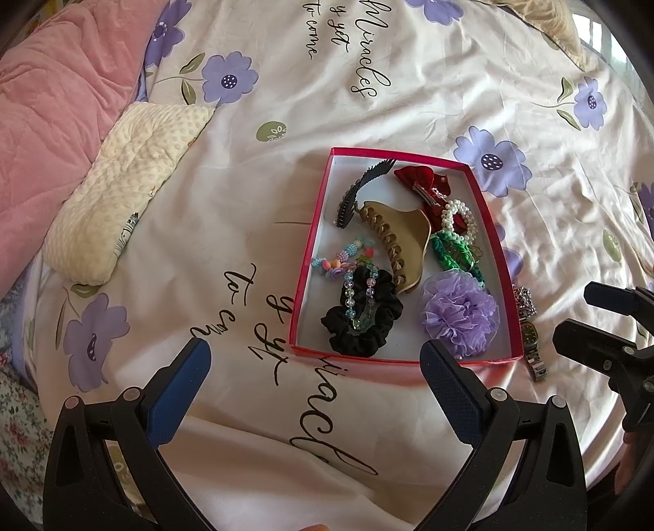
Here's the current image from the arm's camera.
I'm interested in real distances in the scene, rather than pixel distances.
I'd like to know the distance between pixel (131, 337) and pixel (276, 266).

It's about 7.5in.

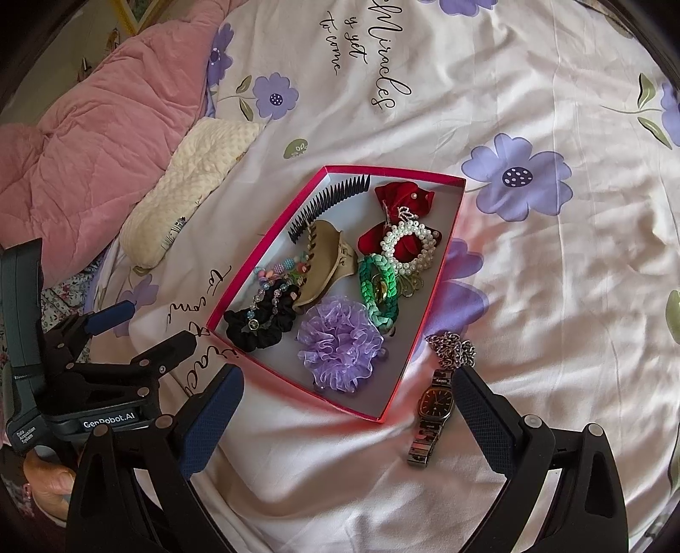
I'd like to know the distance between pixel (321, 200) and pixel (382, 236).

It's about 4.9in.

